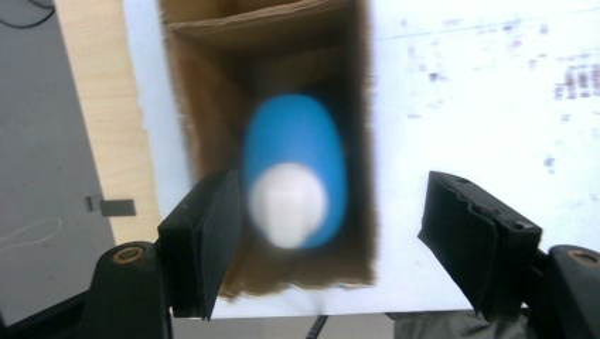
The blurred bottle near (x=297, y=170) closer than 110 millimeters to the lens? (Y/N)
N
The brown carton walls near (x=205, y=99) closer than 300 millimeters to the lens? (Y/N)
Y
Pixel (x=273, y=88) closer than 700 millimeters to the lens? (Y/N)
Y
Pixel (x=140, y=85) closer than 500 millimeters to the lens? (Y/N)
Y
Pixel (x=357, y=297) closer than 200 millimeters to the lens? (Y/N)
N
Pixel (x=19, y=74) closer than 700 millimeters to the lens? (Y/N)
N
